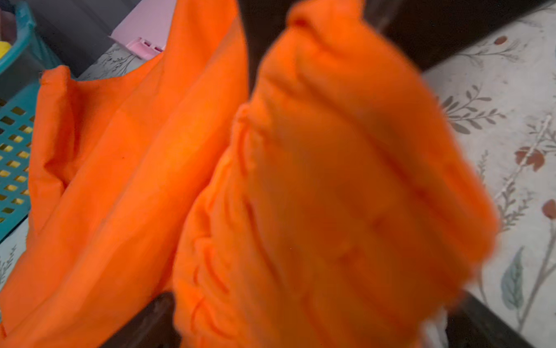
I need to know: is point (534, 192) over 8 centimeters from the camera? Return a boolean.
True

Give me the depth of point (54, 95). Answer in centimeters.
~25.5 centimeters.

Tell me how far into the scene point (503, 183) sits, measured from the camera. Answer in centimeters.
~12.2 centimeters.

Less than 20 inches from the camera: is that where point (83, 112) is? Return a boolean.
True

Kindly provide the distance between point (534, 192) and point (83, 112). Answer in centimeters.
~35.4 centimeters.

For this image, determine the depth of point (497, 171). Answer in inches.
~5.0 inches.

